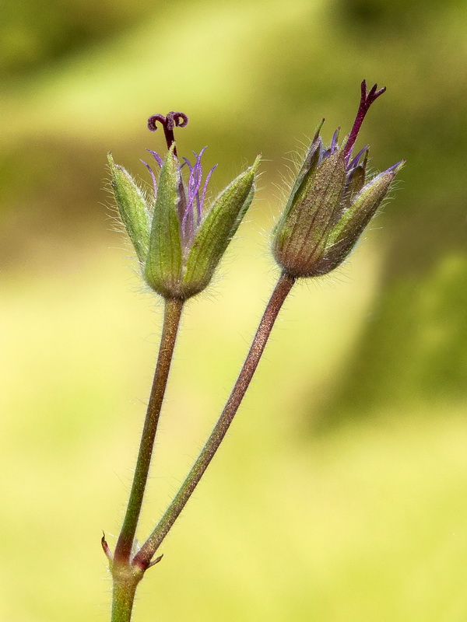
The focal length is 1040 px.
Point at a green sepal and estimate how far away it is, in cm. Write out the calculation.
Location: (165, 232)
Endpoints: (163, 296), (173, 145)
Apparent size = sqrt((173 - 163)^2 + (296 - 145)^2) = 151 px
Actual size: about 1.0 cm
Distance from the camera = focal length * actual size / apparent size = 1040 * 1.0 / 151 = 6.9 cm
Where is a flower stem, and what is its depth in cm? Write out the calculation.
Location: (220, 424)
Endpoints: (143, 567), (293, 277)
Apparent size = sqrt((293 - 143)^2 + (567 - 277)^2) = 326 px
Actual size: about 2.2 cm
Distance from the camera = focal length * actual size / apparent size = 1040 * 2.2 / 326 = 7.0 cm
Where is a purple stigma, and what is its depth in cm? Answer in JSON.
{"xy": [361, 114], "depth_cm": 7.0}
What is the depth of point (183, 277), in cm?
7.1
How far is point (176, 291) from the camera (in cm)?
7.2
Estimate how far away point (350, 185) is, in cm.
7.2
